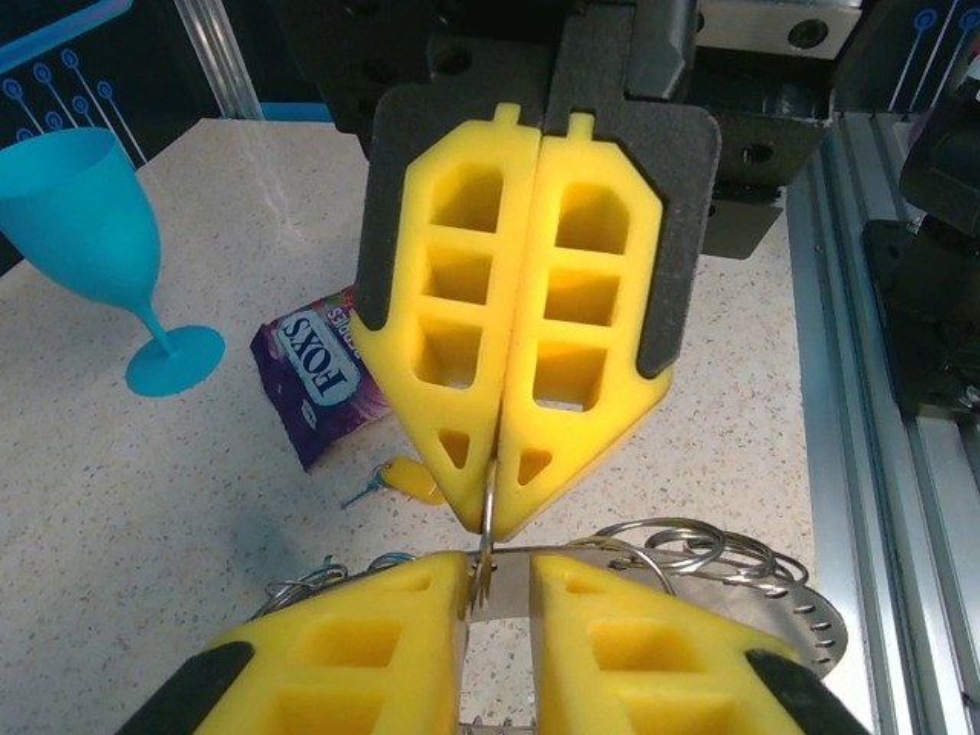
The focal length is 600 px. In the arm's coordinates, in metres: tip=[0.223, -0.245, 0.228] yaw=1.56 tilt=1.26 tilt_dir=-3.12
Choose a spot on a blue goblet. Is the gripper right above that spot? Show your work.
Blue goblet: at (84, 230)
Spot straight below the gripper: (497, 585)
Error right in the picture: about -0.245 m
Error up in the picture: about 0.247 m
Picture right, in the arm's axes = (cos(yaw), sin(yaw)) = (cos(1.56), sin(1.56)) = (0.011, 1.000)
Picture up, in the arm's axes = (-sin(yaw), cos(yaw)) = (-1.000, 0.011)
Move = error right * picture right + error up * picture up = -0.245 * (0.011, 1.000) + 0.247 * (-1.000, 0.011) = (-0.250, -0.242) m
New position = tip + move = (0.223, -0.245) + (-0.250, -0.242) = (-0.027, -0.487) m
Length of the move = sqrt((-0.250)^2 + (-0.242)^2) = 0.348 m
Lined up (within 0.02 m)? 0.348 >= 0.02, so no
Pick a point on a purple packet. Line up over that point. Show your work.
Purple packet: at (314, 369)
Spot straight below the gripper: (497, 585)
Error right in the picture: about -0.144 m
Error up in the picture: about 0.238 m
Picture right, in the arm's axes = (cos(yaw), sin(yaw)) = (cos(1.56), sin(1.56)) = (0.011, 1.000)
Picture up, in the arm's axes = (-sin(yaw), cos(yaw)) = (-1.000, 0.011)
Move = error right * picture right + error up * picture up = -0.144 * (0.011, 1.000) + 0.238 * (-1.000, 0.011) = (-0.240, -0.141) m
New position = tip + move = (0.223, -0.245) + (-0.240, -0.141) = (-0.017, -0.386) m
Length of the move = sqrt((-0.240)^2 + (-0.141)^2) = 0.278 m
Lined up before moving (within 0.02 m)? 0.278 >= 0.02, so no
